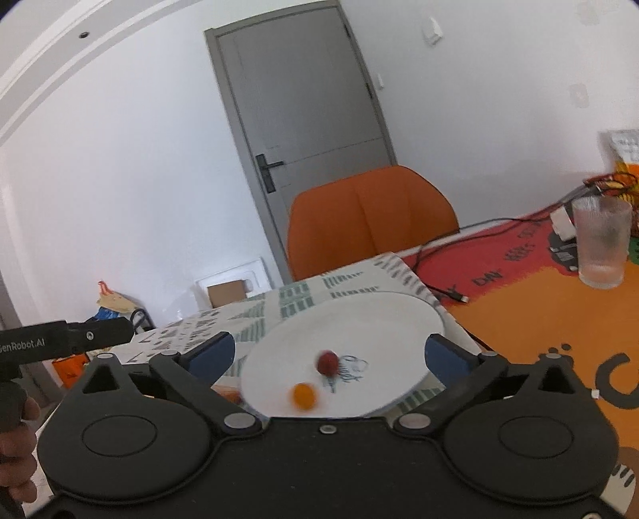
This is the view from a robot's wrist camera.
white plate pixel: <360, 319>
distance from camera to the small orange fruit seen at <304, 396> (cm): 24.8
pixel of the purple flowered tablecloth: no purple flowered tablecloth in view
